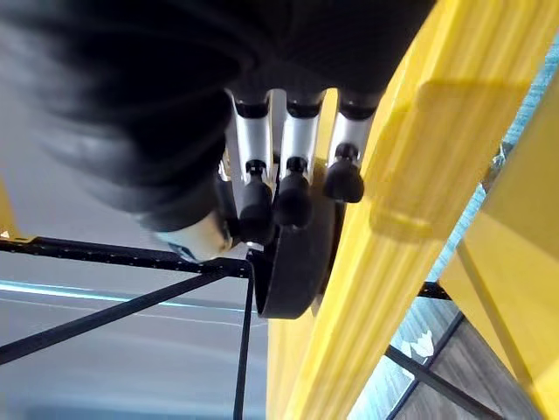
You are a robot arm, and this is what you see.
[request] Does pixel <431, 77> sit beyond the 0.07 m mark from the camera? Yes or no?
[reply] yes
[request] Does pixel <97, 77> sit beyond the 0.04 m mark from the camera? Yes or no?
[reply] yes
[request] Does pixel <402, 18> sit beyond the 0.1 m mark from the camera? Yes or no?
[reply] no
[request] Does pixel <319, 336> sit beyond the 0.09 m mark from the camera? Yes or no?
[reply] yes
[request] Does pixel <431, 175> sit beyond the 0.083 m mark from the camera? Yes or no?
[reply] yes
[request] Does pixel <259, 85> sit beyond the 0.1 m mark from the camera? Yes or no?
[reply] no
